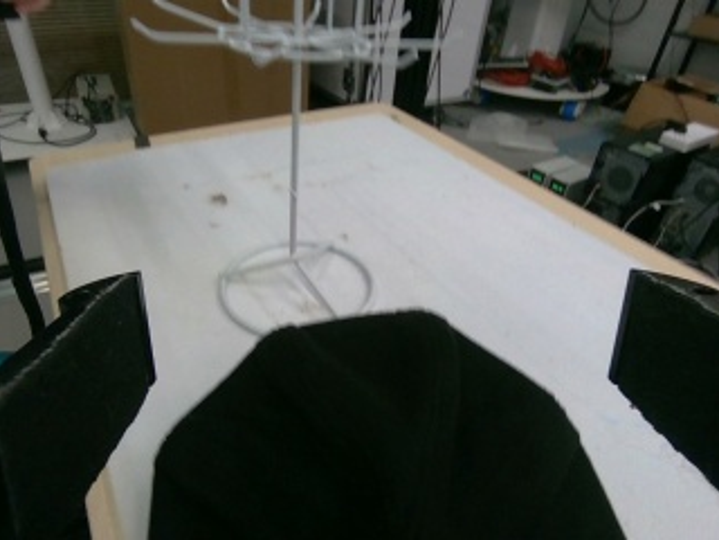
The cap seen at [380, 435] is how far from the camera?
approximately 19.5 centimeters

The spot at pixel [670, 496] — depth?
approximately 29.9 centimeters

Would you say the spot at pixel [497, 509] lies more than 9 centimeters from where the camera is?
yes

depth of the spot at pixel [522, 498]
approximately 20.4 centimeters

